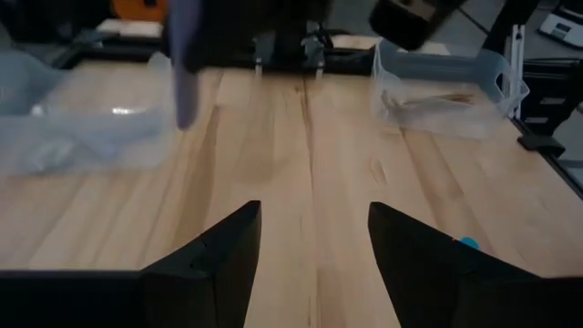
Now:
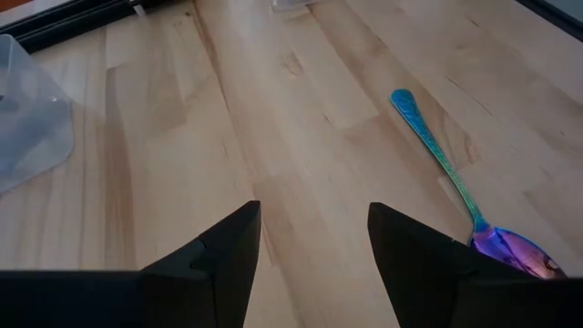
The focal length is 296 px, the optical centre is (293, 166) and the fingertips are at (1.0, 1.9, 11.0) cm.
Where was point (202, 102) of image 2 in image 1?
[291, 169]
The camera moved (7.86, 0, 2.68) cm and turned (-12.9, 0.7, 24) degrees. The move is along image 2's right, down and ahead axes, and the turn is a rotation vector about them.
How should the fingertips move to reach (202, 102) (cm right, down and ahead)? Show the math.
Match in image 1: (291, 169)
Lens distortion: small
Corrected for the turn = (291, 169) rotated by (12.9, -0.7, -24) degrees = (275, 105)
Parallax in x = 275 - 202 = 73 px
Pixels from centre = 275 - 293 = -18 px
Depth = (focal length * move right - pixels from centre * move ahead) / parallax = (296 * 7.86 - (-18) * 2.68) / 73 = (2326.56 - (-48.24)) / 73 = 2374.8 / 73 = 32.5 cm
Right of the camera = (x - centre x) * depth / focal length = (202 - 293) * 32.5 / 296 = -10.0 cm
Down from the camera = (y - centre y) * depth / focal length = (102 - 166) * 32.5 / 296 = -7.0 cm
From the fingertips = (right, down, depth) - fingertips = (-10.0, -7.0, 32.5) - (1.0, 1.9, 11.0) = (-11.0, -8.9, 21.5) cm
Between the fingers? no
